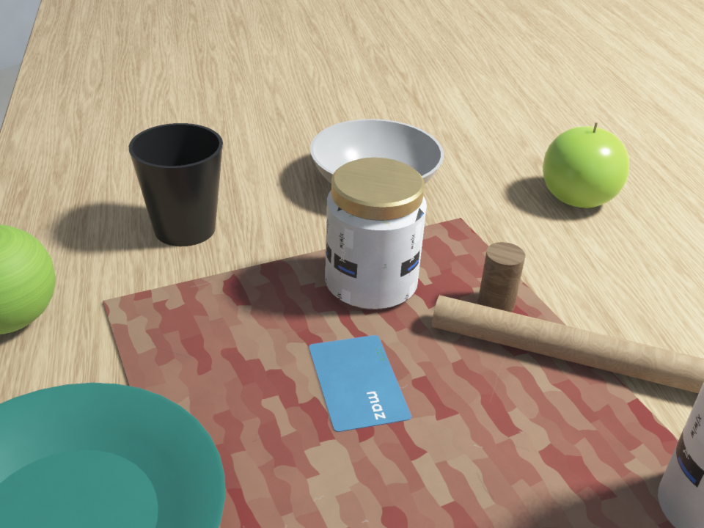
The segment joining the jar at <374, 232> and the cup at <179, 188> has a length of 174 mm.
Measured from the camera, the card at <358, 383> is 559 mm away.
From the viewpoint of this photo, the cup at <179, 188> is 641 mm away.
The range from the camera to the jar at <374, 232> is 574 mm.
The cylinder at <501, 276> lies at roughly 603 mm from the camera.
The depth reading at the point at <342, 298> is 622 mm.
